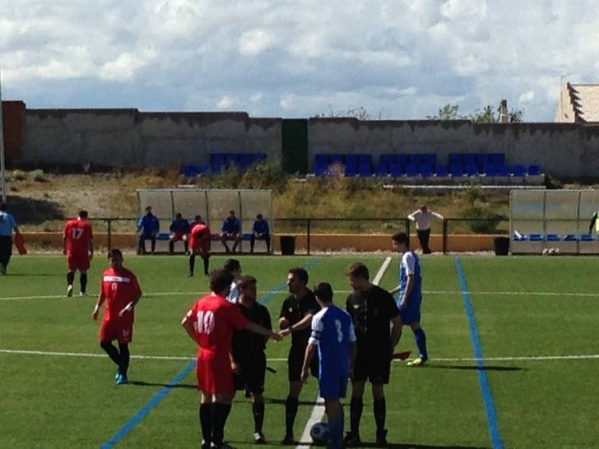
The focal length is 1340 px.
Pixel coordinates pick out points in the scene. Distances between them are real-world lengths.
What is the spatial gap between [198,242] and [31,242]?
16.0 meters

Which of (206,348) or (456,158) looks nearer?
(206,348)

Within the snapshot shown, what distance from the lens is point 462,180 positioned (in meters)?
64.9

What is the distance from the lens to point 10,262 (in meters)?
40.1

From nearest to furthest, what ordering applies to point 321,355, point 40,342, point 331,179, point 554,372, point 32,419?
point 321,355 < point 32,419 < point 554,372 < point 40,342 < point 331,179

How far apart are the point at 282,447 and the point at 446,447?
1.54m

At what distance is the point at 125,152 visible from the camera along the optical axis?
6888cm

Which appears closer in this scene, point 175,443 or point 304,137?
point 175,443

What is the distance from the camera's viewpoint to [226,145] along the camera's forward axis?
2694 inches

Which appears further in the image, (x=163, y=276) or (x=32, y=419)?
(x=163, y=276)

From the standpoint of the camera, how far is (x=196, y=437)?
42.9ft

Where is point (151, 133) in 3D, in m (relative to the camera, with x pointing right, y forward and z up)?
(-7.55, 68.75, 4.65)

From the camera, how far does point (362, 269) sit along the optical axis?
12555 mm

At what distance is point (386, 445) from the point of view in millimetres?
12789

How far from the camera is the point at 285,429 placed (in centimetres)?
1327

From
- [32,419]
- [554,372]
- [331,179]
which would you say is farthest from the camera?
[331,179]

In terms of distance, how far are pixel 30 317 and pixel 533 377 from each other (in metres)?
10.8

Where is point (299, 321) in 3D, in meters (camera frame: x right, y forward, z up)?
(0.00, 12.94, -0.94)

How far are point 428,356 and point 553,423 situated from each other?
212 inches

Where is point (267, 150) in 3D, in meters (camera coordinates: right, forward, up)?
(-1.61, 68.25, 3.74)

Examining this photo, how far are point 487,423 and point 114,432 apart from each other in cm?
382

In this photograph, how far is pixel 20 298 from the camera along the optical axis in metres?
28.4

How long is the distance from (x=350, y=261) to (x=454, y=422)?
2660 centimetres
